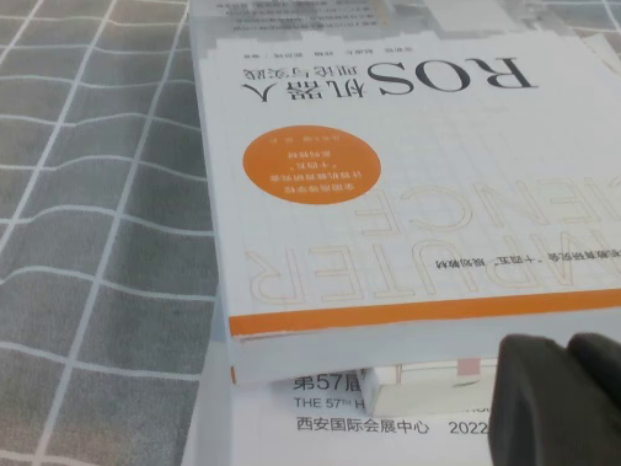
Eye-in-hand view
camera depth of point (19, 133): 40.8 cm.
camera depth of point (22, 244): 33.6 cm.
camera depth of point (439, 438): 25.1 cm.
